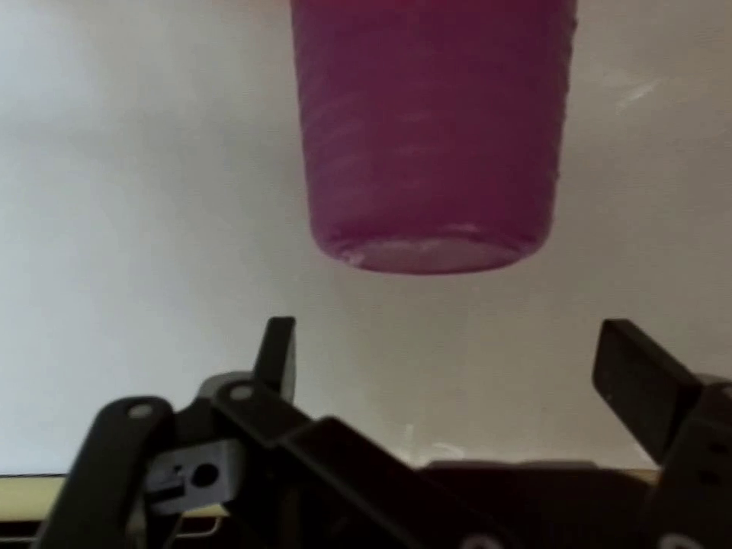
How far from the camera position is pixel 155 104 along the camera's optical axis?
0.653 feet

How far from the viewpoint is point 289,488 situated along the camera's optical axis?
0.308ft

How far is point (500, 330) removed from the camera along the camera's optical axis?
0.743ft

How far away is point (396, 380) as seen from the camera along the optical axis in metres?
0.220

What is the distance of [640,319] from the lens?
0.234 meters

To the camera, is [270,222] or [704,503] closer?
[704,503]

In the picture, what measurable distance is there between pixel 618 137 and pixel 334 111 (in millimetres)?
149

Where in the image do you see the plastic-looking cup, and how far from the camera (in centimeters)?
(434, 136), 11.2 centimeters

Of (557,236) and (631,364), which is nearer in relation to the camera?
(631,364)

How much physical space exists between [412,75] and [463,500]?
79 millimetres

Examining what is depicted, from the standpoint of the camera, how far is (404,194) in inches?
4.49

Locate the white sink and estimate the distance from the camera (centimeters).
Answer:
[74, 306], 19.8 centimeters

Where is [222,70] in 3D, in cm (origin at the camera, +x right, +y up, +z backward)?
(-5.1, 7.3, -19.7)

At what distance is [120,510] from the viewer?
81mm

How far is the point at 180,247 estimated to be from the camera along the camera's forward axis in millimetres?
204

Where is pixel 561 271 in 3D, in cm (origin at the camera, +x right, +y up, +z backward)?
(7.9, 0.1, -23.1)

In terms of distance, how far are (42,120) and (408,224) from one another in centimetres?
15.3

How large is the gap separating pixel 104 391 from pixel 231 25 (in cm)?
14.0

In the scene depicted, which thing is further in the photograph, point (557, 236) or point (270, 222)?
point (557, 236)
